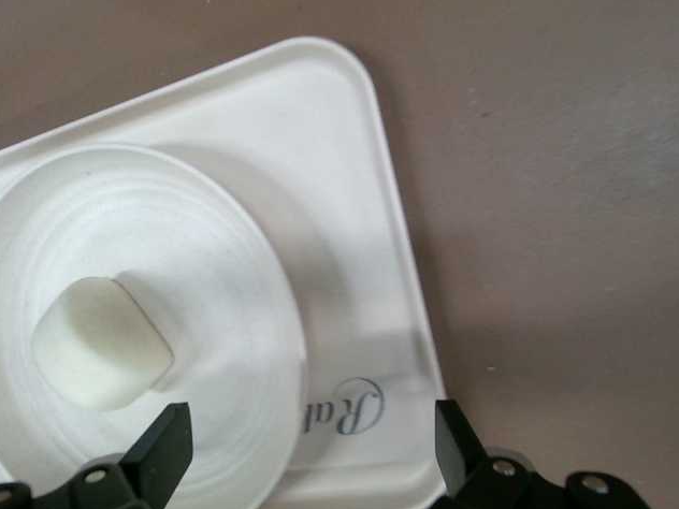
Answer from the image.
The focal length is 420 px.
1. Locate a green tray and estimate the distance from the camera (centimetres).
Green tray not visible.
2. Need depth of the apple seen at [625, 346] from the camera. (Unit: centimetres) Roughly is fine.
Not in the image.
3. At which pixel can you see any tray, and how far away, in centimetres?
[360, 267], 19cm
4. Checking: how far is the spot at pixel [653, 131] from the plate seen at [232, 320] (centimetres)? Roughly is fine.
20
